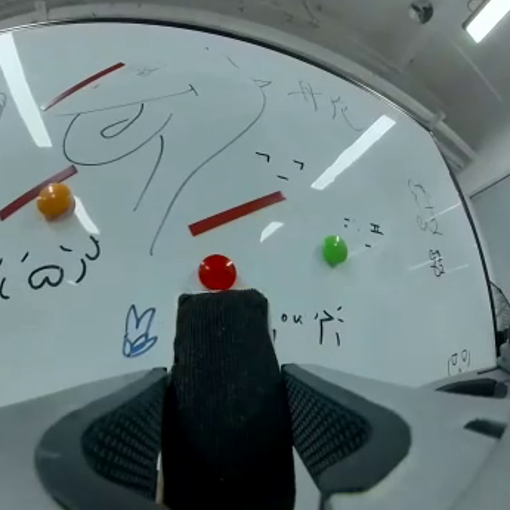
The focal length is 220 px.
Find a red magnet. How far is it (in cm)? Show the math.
Location: (216, 272)
Edges: (198, 272), (235, 272)
Span in pixels = 235 - 198 = 37 px
Physical span ≈ 2.9 cm
Depth = focal length * physical span / span in pixels = 220 * 2.9 / 37 = 17.2 cm
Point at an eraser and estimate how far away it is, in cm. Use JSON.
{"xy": [223, 417], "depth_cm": 9.5}
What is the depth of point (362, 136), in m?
0.31
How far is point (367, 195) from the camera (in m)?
0.26
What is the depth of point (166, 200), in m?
0.19
